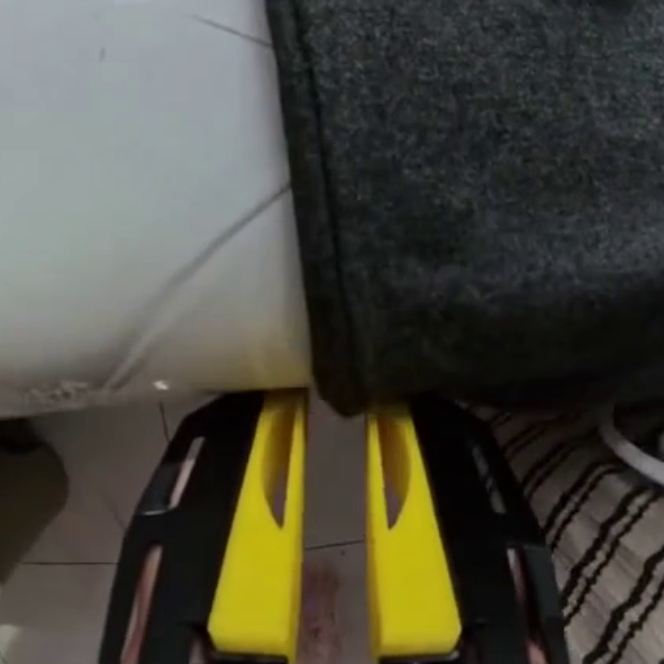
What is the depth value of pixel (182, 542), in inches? Depth: 2.8 inches.
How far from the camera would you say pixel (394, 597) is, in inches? Approximately 2.5 inches.
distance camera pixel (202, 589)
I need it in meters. I'd say 0.063 meters.
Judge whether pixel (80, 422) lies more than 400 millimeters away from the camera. Yes
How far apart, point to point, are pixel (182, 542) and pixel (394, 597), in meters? Roughly 0.039 meters.
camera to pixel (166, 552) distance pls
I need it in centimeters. It's roughly 6.9 centimeters from the lens.
